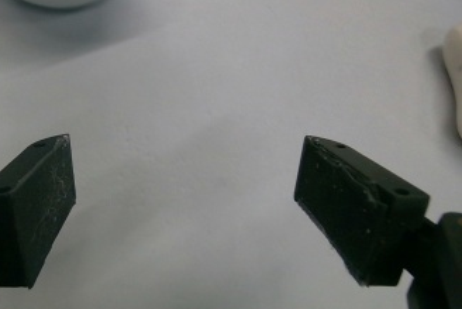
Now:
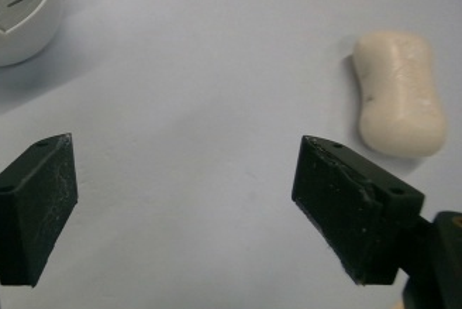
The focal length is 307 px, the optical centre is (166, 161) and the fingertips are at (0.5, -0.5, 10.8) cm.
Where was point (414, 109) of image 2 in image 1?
out of view
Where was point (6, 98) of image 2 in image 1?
[52, 49]
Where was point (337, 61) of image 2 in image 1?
[423, 52]
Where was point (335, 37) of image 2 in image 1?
[419, 26]
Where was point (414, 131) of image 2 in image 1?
out of view
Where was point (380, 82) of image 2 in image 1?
out of view
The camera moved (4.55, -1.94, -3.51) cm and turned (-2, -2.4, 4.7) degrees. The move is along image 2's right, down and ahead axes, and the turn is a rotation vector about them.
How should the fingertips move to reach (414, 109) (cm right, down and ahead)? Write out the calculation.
In image 1: out of view, so can't triangulate
Depth ≈ 18.8 cm
Right of the camera ≈ 15.4 cm
Down from the camera ≈ -3.2 cm
Offset = (right, down, depth) − fingertips = (15.4, -3.2, 18.8) − (0.5, -0.5, 10.8) = (14.9, -2.7, 8.0) cm
Between the fingers? no
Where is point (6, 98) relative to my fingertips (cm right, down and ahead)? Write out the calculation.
In image 1: (52, 49)
Lens distortion: small
Without the rotation = (52, 49) rotated by (2, 2.4, -4.7) degrees = (56, 48)
Shift in x = 56 − 6 = 50 px
Pixels from centre = 56 − 166 = -110 px
Depth = (focal length × move right − pixels from centre × move ahead) ÷ shift = (307 × 4.55 − (-110) × (-3.51)) ÷ 50 = (1396.85 − 386.1) ÷ 50 = 1010.75 ÷ 50 = 20.2 cm
Right of the camera = (x − centre x) × depth ÷ focal length = (6 − 166) × 20.2 ÷ 307 = -10.5 cm
Down from the camera = (y − centre y) × depth ÷ focal length = (98 − 161) × 20.2 ÷ 307 = -4.1 cm
Offset = (right, down, depth) − fingertips = (-10.5, -4.1, 20.2) − (0.5, -0.5, 10.8) = (-11.0, -3.6, 9.4) cm
Between the fingers? no
